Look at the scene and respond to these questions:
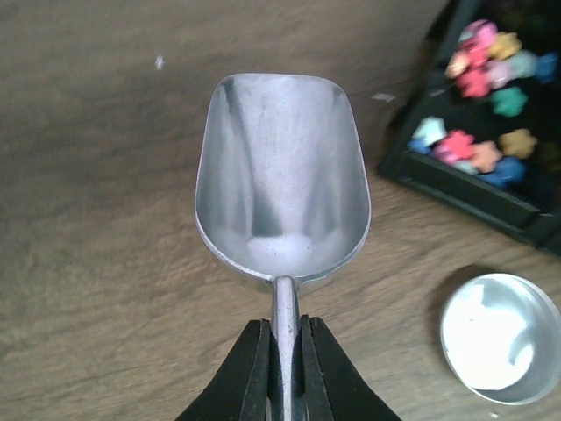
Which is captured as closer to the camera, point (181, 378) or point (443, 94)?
point (181, 378)

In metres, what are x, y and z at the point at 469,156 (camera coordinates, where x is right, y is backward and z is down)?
(0.140, -0.258, -0.043)

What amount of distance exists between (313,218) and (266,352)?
0.052 m

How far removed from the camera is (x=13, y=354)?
8.86 inches

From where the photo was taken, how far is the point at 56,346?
228mm

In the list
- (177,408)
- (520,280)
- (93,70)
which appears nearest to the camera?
(177,408)

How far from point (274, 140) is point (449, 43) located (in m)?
0.151

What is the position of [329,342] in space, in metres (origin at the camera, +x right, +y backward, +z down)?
(0.010, -0.076, 0.028)

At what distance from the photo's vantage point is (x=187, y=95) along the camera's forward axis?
270 millimetres

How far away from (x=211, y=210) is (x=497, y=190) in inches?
7.81

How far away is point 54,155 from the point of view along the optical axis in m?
0.253

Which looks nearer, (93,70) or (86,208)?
(86,208)

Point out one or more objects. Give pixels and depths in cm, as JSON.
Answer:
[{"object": "metal scoop", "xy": [280, 184], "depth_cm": 11.8}]

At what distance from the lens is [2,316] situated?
22.9cm

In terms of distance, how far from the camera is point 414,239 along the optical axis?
258mm

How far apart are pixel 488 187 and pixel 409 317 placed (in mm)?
105

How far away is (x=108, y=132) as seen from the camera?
0.260 m

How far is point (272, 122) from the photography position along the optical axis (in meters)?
0.123
